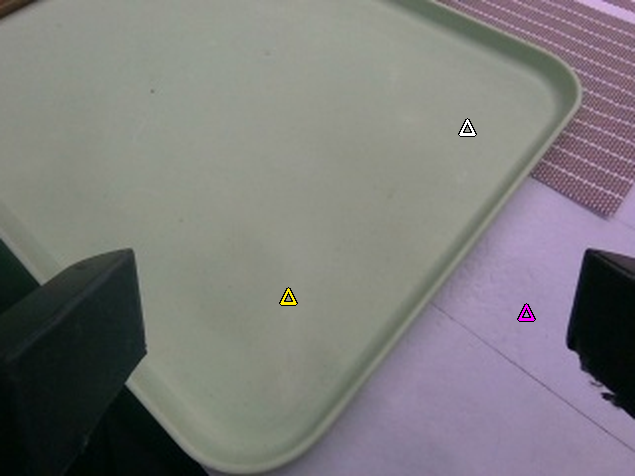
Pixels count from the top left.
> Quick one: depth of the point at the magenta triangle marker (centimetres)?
18.3 cm
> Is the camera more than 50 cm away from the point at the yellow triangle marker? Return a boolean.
false
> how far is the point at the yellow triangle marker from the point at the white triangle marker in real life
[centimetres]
13.2 cm
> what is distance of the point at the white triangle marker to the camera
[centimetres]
23.0 cm
